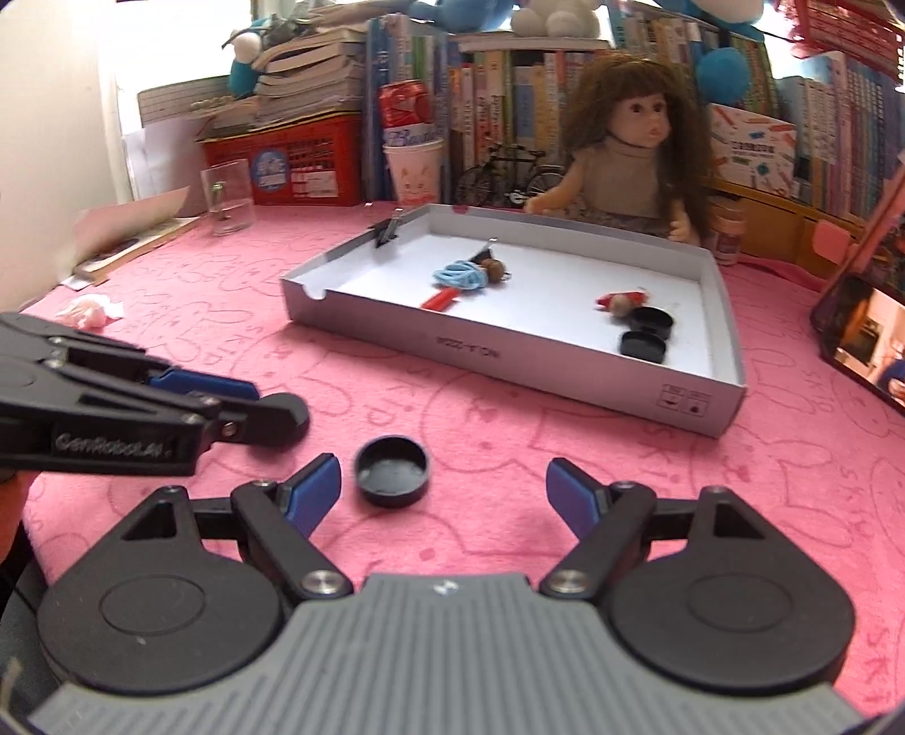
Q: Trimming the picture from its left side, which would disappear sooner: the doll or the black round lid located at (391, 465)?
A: the black round lid
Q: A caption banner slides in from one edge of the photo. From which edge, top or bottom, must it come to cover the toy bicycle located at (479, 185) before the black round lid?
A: top
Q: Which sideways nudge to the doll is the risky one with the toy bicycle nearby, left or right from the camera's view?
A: left
